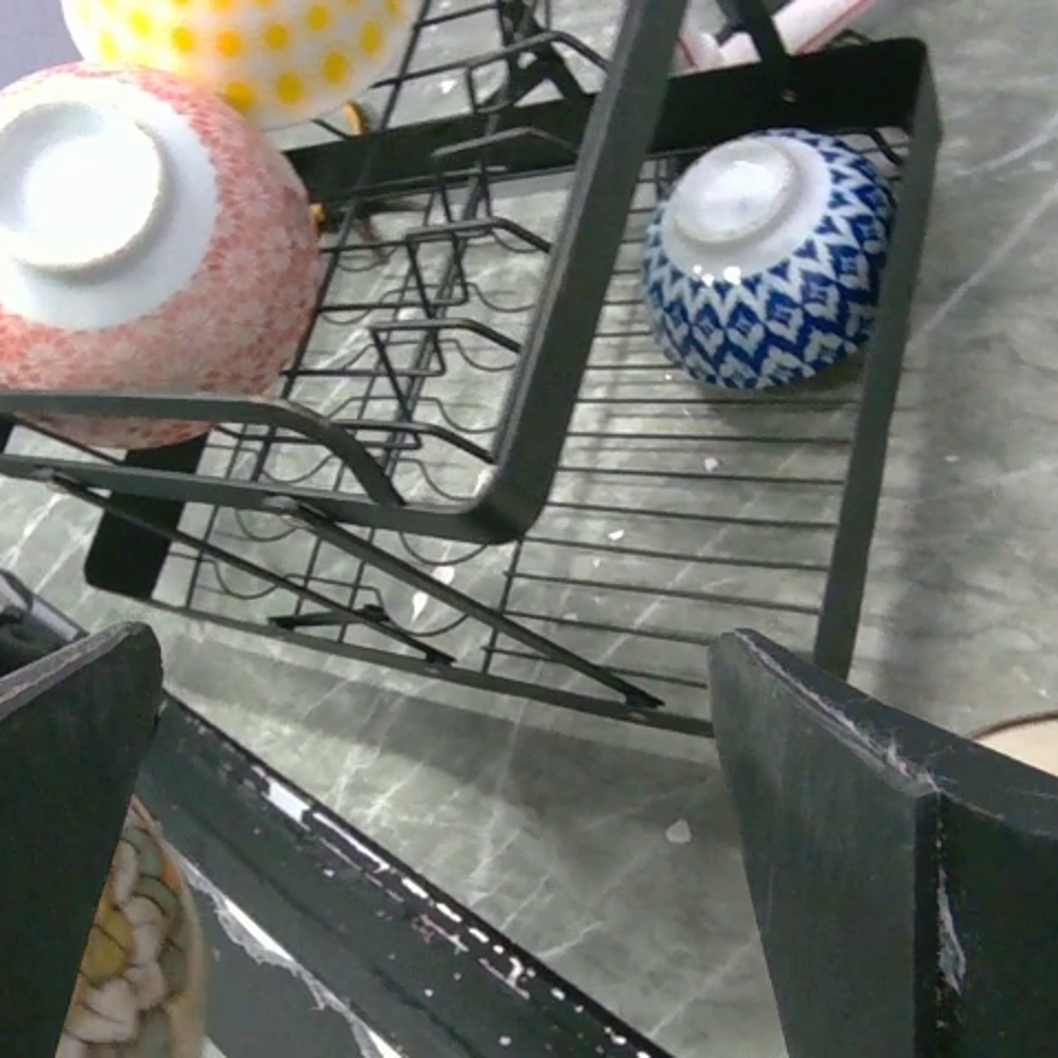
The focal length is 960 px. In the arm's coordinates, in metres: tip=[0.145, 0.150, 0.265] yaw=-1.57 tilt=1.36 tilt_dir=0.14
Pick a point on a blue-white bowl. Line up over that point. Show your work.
Blue-white bowl: at (772, 219)
Going straight down, the gripper lands at: (850, 840)
Offset right in the image ≈ 0.027 m, after correcting for the viewing angle (in raw pixels, the point is left of the landing spot)
Offset up in the image ≈ 0.216 m
Image right, in the arm's axes = (cos(yaw), sin(yaw)) = (cos(-1.57), sin(-1.57)) = (0.001, -1.000)
Image up, in the arm's axes = (-sin(yaw), cos(yaw)) = (1.000, 0.001)
Move = offset right * image right + offset up * image up = 0.027 * (0.001, -1.000) + 0.216 * (1.000, 0.001) = (0.216, -0.027) m
Target = tip + move = (0.145, 0.150) + (0.216, -0.027) = (0.361, 0.123) m
Distance to move = sqrt(0.216^2 + (-0.027)^2) = 0.218 m
Lined up already (within 0.02 m)? 0.218 >= 0.02, so no
